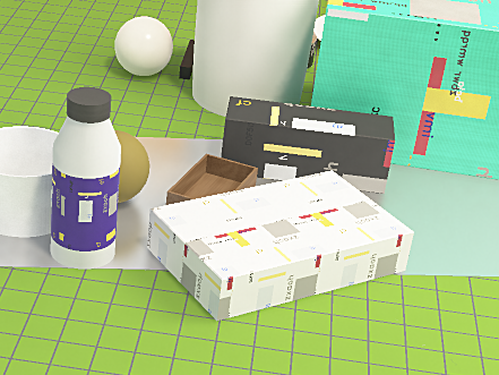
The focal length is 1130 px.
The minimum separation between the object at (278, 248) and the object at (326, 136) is 3.6 cm.
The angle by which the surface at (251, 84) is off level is 88°.
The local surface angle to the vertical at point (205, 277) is 0°.
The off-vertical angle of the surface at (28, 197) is 2°.
